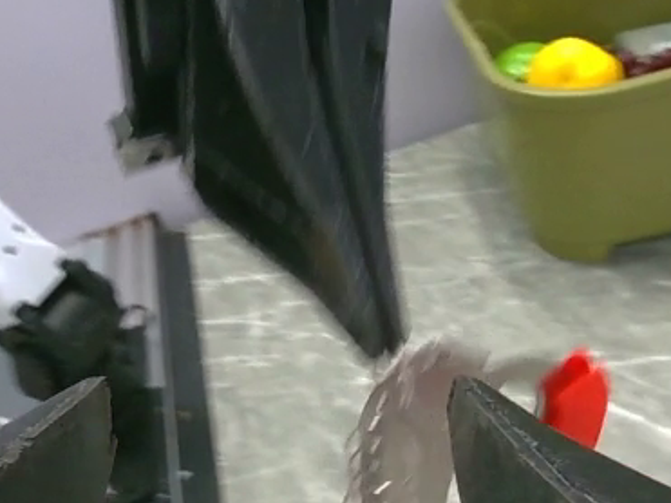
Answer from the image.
Looking at this photo, would you say point 73,382 is nearer to the camera than point 527,451? Yes or no?
no
How far is point 637,98 away from point 527,451? [millimetres] Roughly is fine.
~437 mm
Quick one: depth of point 380,254? [millimetres] Roughly is fine.
~192 mm
Judging from the image, how far is point 73,382 from point 380,254? [millimetres] Roughly is fine.
~380 mm
How much distance separates the camera from point 87,136? [millimetres] Roughly is fine.
~752 mm
Give me the depth of point 178,8. [millimetres] Roughly is fine.
~177 mm
i need the depth for point 637,98
[millimetres] Roughly is fine.
~482 mm
